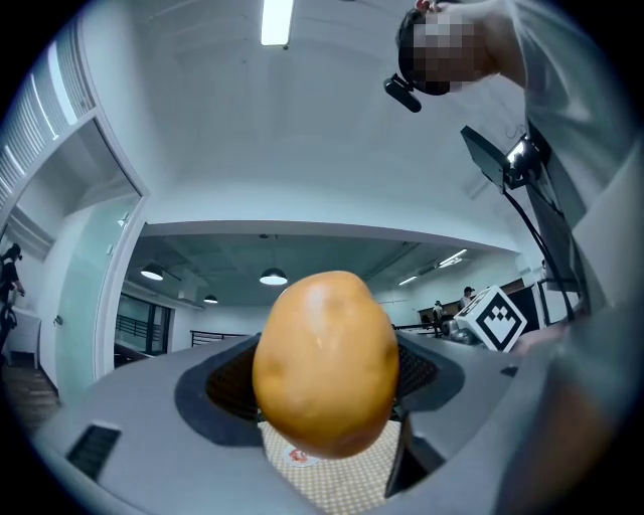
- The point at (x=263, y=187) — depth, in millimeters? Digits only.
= 1415
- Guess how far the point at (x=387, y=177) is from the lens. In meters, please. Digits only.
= 1.878
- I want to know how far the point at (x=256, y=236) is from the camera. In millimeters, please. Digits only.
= 3534
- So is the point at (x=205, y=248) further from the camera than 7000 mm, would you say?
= no
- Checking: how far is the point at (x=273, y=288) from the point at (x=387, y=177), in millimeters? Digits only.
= 6081
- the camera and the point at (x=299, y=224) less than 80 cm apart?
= no
